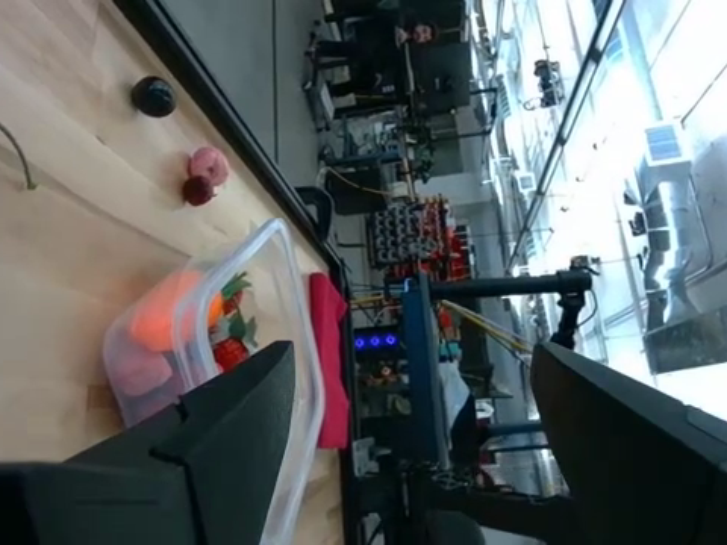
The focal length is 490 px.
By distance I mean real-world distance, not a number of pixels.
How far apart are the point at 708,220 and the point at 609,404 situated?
376.7 centimetres

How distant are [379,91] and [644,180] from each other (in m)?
2.206

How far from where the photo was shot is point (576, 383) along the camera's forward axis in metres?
0.086

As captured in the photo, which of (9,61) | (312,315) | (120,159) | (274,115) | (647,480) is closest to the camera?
(647,480)

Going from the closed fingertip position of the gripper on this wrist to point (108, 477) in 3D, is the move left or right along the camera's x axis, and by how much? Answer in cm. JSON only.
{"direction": "left", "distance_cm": 3.5}

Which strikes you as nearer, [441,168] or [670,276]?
[670,276]

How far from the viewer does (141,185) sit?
31.2 centimetres

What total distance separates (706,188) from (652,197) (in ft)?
1.111

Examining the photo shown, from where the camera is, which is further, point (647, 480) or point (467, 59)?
point (467, 59)

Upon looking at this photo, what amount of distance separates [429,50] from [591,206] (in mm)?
1847

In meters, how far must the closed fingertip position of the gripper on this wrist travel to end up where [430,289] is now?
1.113

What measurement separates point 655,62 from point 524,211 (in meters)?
1.516

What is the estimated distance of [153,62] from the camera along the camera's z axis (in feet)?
1.131

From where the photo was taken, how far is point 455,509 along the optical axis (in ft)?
2.182

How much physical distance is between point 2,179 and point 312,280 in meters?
0.485

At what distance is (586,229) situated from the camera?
13.459ft

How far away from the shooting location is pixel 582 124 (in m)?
4.141

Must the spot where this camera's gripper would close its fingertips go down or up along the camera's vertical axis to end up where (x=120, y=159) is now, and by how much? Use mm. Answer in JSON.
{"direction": "up", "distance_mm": 87}

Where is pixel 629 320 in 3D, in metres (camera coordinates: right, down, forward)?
(2.062, 0.370, 3.751)

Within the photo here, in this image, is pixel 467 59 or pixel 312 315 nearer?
pixel 312 315

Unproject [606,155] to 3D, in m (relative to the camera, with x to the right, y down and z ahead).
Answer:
(1.925, -0.929, 3.843)

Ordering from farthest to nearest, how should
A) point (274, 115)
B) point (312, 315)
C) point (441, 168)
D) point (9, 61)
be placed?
1. point (441, 168)
2. point (274, 115)
3. point (312, 315)
4. point (9, 61)

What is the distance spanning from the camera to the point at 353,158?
4465 millimetres

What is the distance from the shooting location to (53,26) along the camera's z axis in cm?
25.2

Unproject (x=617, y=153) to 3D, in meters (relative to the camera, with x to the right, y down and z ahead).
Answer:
(1.950, -0.914, 3.727)

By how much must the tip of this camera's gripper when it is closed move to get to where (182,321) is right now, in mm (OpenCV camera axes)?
(-103, 5, 138)

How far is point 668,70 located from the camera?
3.432 metres
